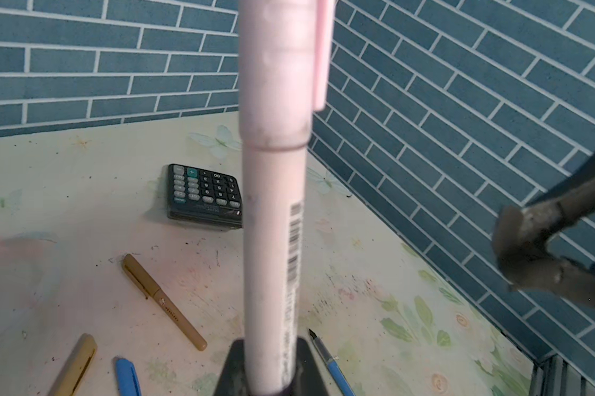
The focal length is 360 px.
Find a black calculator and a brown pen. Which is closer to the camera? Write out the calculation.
Black calculator: at (204, 196), depth ≈ 54.2 cm
Brown pen: at (137, 273), depth ≈ 42.1 cm
Depths: 42.1 < 54.2
Closer: brown pen
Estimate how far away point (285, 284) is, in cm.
7.0
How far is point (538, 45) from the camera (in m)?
0.584
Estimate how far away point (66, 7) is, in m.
0.471
